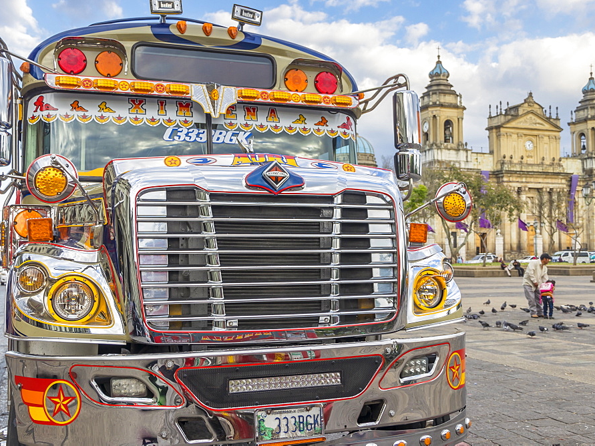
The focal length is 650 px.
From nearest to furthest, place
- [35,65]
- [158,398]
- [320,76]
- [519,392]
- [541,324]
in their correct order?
[158,398] → [35,65] → [320,76] → [519,392] → [541,324]

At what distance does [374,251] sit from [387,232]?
0.14m

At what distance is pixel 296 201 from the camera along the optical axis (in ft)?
11.9

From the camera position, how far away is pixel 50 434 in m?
3.14

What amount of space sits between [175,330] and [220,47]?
2.80 meters

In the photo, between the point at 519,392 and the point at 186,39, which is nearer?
the point at 186,39

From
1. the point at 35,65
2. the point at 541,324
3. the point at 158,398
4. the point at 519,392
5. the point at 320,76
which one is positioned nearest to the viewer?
the point at 158,398

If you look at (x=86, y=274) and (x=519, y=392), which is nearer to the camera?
(x=86, y=274)

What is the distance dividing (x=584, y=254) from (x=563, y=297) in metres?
39.9

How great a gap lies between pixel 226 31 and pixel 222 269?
8.90 feet

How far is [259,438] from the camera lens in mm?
3334

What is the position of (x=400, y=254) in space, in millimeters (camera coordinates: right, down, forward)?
(609, 188, 3832)

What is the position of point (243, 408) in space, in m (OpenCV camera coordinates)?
(-0.28, 0.96, 3.33)

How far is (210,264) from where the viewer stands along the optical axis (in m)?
3.43

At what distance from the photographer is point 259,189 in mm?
3557

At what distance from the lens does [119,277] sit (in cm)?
340

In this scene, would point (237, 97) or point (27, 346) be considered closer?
point (27, 346)

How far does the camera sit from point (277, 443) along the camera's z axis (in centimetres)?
336

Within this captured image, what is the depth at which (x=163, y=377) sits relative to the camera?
10.4 feet

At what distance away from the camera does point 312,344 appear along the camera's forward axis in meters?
3.74

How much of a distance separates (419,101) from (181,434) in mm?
3350

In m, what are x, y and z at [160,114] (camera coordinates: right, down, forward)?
(-1.06, -0.84, 5.02)

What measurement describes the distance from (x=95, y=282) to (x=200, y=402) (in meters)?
0.84
